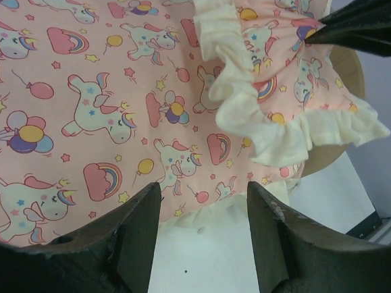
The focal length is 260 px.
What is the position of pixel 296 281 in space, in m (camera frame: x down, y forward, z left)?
(0.035, 0.066, -0.026)

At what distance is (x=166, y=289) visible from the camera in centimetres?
36.1

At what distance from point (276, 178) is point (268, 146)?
14.0 centimetres

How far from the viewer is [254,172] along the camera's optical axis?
0.308 meters

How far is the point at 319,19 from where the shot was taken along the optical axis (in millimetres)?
225

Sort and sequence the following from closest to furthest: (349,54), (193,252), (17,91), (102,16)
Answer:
(17,91) < (102,16) < (349,54) < (193,252)

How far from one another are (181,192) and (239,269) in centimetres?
24.3

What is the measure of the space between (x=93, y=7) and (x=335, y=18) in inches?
8.93

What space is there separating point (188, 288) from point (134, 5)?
14.61 inches

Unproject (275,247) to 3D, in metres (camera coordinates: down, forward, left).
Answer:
(0.034, 0.085, -0.026)

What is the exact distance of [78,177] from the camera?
20.6 cm

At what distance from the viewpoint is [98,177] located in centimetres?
21.4

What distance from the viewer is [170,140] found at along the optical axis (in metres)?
0.251

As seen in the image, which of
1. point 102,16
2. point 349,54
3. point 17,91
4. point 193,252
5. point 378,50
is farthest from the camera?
point 193,252

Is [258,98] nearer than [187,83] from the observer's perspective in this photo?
Yes

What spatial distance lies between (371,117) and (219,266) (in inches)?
11.93

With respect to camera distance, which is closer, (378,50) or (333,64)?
(378,50)

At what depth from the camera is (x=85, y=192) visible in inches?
8.30

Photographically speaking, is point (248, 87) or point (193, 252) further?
point (193, 252)

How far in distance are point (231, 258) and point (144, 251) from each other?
0.357m

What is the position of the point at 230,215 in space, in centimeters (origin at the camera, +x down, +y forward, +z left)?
(12.1, 45.6, -6.3)

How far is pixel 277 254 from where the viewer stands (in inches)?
3.26

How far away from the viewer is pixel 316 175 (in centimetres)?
61.3
